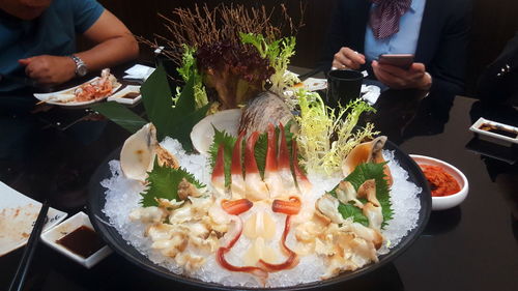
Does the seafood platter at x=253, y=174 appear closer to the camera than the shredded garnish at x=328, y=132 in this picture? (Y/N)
Y
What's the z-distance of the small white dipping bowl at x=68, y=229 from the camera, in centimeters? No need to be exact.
64
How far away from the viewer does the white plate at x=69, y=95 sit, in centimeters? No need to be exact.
103
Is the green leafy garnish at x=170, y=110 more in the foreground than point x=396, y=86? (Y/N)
Y
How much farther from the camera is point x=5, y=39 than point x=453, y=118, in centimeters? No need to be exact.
25
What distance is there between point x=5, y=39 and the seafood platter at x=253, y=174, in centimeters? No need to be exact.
80
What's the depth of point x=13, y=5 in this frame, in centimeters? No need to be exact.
112
